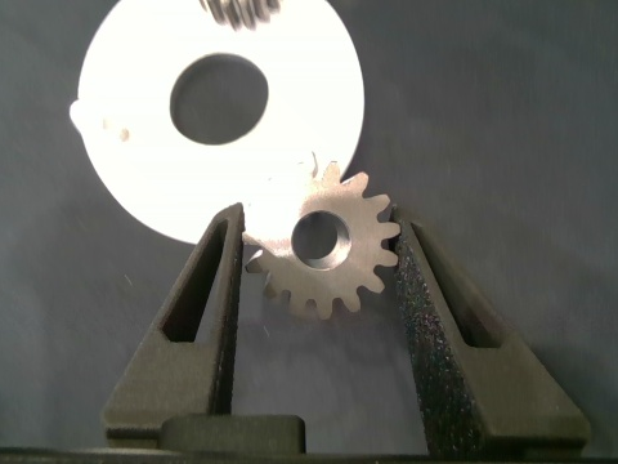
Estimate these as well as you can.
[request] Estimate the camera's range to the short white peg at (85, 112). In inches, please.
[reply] Approximately 6.7 in
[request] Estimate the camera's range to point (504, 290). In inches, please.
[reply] Approximately 7.9 in
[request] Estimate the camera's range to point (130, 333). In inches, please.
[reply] Approximately 7.7 in
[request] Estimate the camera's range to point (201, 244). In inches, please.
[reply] Approximately 3.8 in
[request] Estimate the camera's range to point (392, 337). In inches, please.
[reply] Approximately 7.8 in
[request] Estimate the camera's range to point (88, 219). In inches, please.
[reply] Approximately 7.8 in
